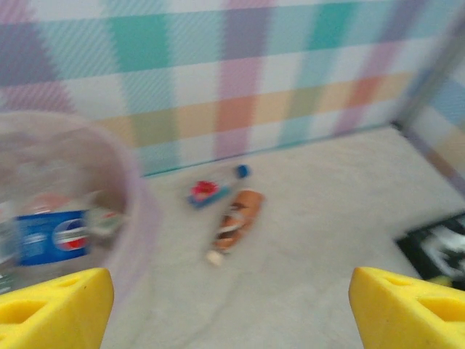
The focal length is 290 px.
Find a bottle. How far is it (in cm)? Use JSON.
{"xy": [208, 189], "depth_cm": 58.3}
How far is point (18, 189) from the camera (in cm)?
37.7
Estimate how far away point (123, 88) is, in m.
0.49
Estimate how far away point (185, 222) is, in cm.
59.0
